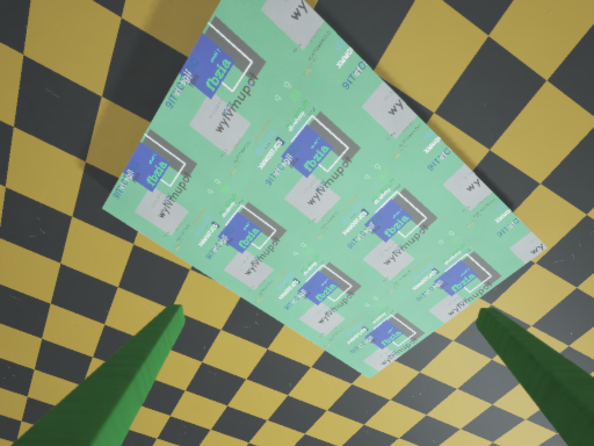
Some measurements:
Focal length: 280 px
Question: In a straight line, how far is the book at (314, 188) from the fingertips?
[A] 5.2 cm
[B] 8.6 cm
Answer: B

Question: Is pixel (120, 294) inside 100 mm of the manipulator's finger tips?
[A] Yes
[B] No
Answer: B

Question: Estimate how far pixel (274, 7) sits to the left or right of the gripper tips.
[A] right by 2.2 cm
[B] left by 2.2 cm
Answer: B

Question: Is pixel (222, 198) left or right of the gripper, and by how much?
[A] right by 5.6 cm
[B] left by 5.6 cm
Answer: B

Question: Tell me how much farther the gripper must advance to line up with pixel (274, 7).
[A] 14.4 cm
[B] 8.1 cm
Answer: B

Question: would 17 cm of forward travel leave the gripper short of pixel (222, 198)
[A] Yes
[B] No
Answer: B

